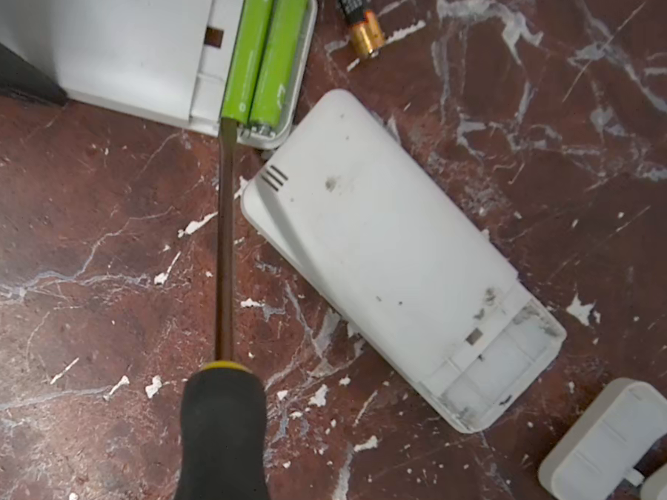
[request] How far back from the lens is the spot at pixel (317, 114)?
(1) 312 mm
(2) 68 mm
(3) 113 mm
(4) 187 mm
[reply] (4)
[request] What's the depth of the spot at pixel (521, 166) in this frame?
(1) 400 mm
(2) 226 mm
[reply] (2)
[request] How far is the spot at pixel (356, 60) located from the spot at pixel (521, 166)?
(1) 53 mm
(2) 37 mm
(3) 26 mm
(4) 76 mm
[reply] (4)
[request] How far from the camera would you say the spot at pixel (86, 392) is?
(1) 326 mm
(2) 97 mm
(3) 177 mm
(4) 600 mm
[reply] (3)
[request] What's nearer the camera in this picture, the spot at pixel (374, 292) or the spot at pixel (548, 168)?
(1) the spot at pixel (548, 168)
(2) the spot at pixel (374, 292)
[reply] (2)
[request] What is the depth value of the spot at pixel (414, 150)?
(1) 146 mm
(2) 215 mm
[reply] (2)
